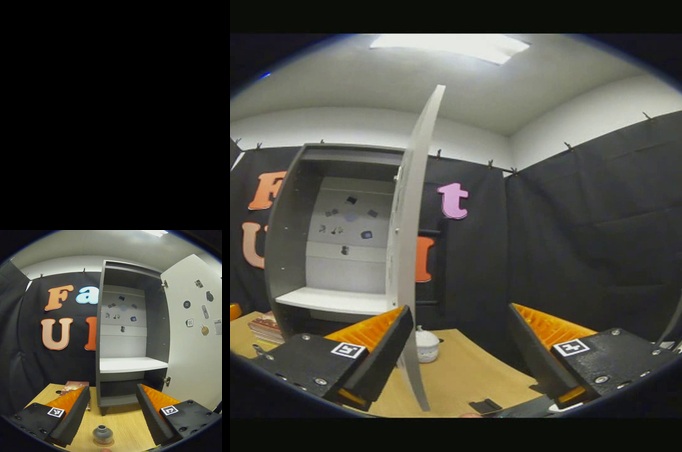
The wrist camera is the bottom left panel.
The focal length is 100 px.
**depth from camera for the point at (39, 339)
Give it in cm.**
Close to 73.6 centimeters.

**Work out how far the point at (121, 412) is from the point at (71, 385). Give it in cm.**
approx 38.7 centimeters

**Is the point at (183, 344) or the point at (110, 374) the nearer one?**
The point at (183, 344).

**Work out whether the point at (71, 385) or the point at (121, 412) is the more distant one.**
I think the point at (71, 385).

**Let me know the depth of the point at (137, 407). Give it in cm.**
47.1 centimeters from the camera.

**In three-dimensional space, how far apart are the point at (137, 407) and the point at (39, 339)? Give it in cm.**
Approximately 100.2 centimeters.

**distance camera the point at (51, 285)
Give it in cm.**
Somewhere near 75.3 centimeters.

**Between the point at (110, 374) and the point at (183, 344), how far is it? Give it in cm.**
Estimated: 51.2 centimeters.

